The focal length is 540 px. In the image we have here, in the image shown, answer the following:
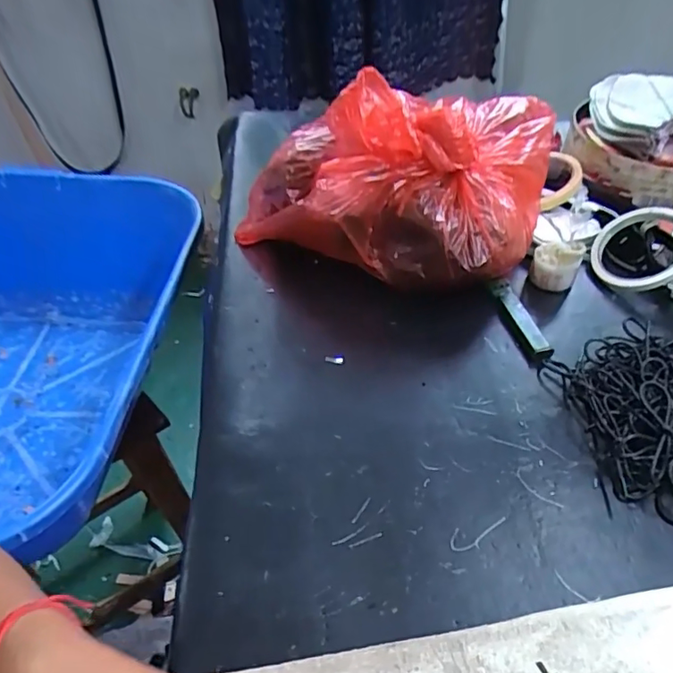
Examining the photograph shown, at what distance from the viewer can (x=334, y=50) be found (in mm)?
1305

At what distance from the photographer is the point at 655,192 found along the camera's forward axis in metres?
0.573

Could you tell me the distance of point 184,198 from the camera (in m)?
0.822

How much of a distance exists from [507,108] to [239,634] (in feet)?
1.619

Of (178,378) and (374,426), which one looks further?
(178,378)

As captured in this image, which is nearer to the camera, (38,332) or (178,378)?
(38,332)

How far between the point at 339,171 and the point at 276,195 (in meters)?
0.074

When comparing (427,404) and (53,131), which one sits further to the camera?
(53,131)

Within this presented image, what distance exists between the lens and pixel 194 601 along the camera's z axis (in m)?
0.297

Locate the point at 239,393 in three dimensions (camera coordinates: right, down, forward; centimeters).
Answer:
(-7.1, 4.5, 41.5)

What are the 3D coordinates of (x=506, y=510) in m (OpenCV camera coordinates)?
(0.113, 0.116, 0.337)

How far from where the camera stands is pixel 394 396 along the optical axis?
413mm

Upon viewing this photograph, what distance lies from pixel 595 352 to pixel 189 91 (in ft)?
4.696

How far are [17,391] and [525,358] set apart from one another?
0.671 m

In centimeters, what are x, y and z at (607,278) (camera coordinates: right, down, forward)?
(25.5, -5.3, 50.3)

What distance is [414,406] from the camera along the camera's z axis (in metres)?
0.404

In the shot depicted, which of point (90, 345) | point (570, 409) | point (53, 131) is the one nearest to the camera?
point (570, 409)

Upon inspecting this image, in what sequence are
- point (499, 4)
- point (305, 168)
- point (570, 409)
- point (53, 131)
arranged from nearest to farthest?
1. point (570, 409)
2. point (305, 168)
3. point (499, 4)
4. point (53, 131)

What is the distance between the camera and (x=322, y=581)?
302mm

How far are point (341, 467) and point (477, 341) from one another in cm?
17.2

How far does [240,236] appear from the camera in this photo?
1.817 ft

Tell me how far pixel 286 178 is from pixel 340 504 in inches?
11.11

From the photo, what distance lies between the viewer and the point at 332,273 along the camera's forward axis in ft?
1.696
